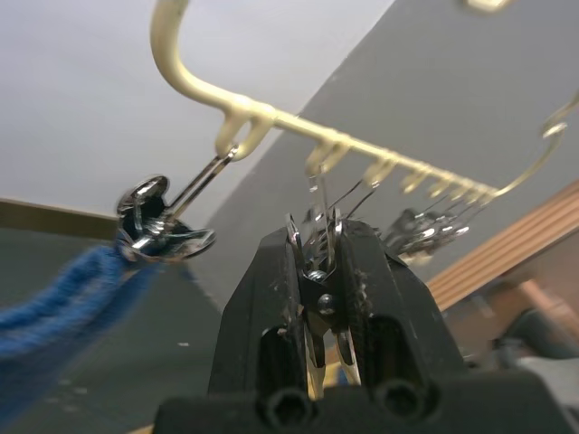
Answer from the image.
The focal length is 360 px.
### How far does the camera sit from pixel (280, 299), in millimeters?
approximately 70 millimeters

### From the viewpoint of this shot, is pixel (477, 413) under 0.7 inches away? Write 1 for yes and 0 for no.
0

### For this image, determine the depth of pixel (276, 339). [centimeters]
approximately 6.4 centimeters

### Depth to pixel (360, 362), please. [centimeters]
approximately 6.8 centimeters

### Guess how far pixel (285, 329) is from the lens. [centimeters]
approximately 6.5 centimeters

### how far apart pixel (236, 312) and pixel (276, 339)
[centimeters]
approximately 1.0 centimeters

